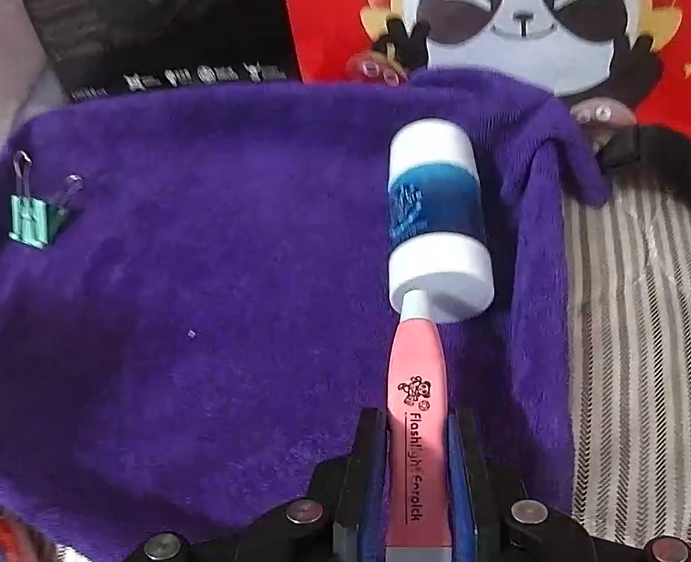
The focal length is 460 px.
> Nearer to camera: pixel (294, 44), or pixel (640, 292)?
pixel (640, 292)
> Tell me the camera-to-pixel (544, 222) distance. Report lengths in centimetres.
15.0
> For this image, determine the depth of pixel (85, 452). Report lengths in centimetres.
15.8
